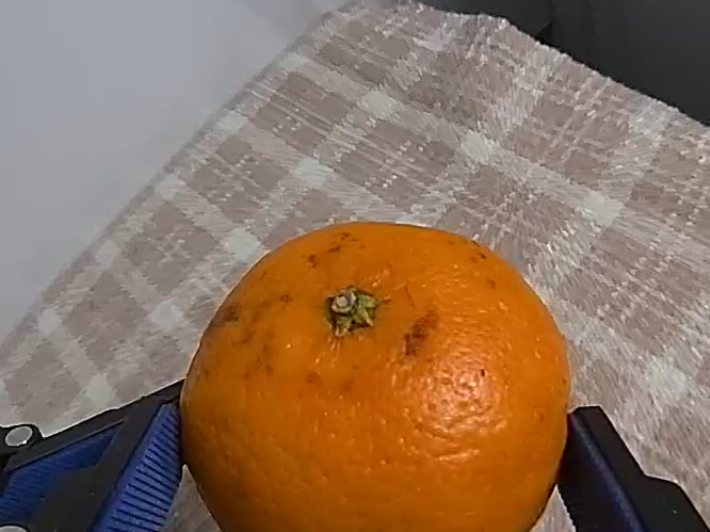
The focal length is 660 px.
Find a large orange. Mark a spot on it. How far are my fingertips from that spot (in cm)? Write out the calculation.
Where the fingertips would meet: pixel (369, 425), depth: about 12.9 cm
Large orange: pixel (372, 400), depth: about 9.2 cm
Ahead = object depth - fingertip depth = 9.2 - 12.9 = -3.7 cm
Right of the fingertips: about 0.0 cm
Down from the fingertips: about -1.4 cm
Straight-line distance = sqrt(ahead^2 + right^2 + down^2) = sqrt((-3.7)^2 + 0.0^2 + (-1.4)^2) = 4.0 cm
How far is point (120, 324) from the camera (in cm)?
23.5
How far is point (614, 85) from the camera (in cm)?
22.2
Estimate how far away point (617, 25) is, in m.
0.38
